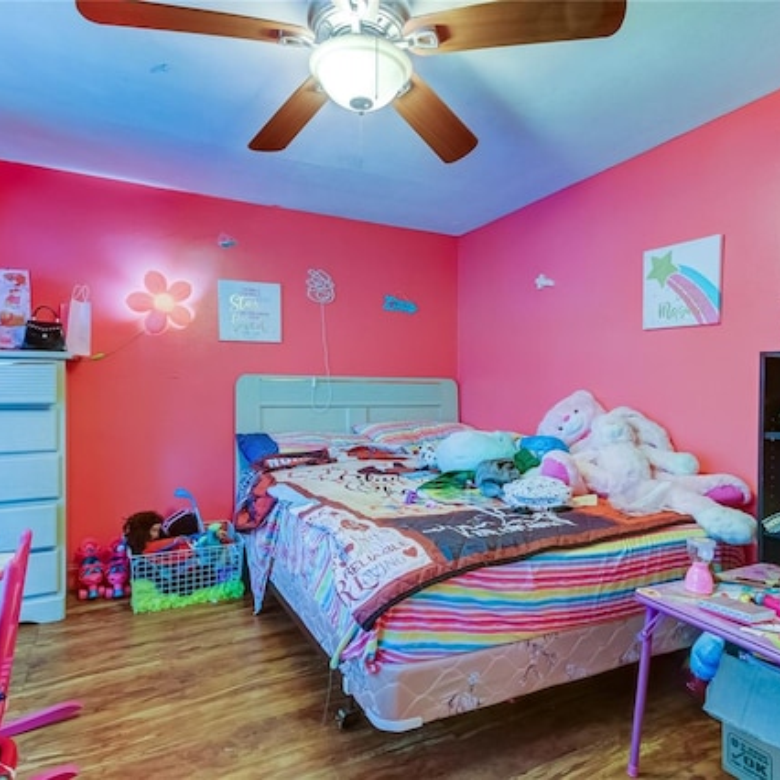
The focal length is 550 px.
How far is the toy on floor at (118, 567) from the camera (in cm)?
312.8
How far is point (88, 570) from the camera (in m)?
3.10
